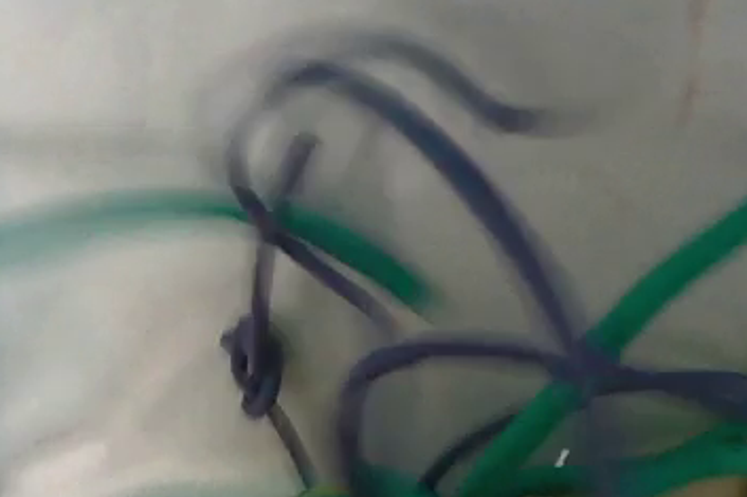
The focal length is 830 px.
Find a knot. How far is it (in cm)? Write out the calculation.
Position in the image: (254, 356)
Opposite edges: (242, 317), (272, 407)
Size in the image = √((272 - 242)² + (407 - 317)²) = 95 px
Physical size ≈ 1.1 cm
Depth = focal length × physical size / size in the image = 830 × 1.1 / 95 = 9.6 cm
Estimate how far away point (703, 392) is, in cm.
8.0
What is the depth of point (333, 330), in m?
0.092
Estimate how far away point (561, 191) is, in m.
0.079
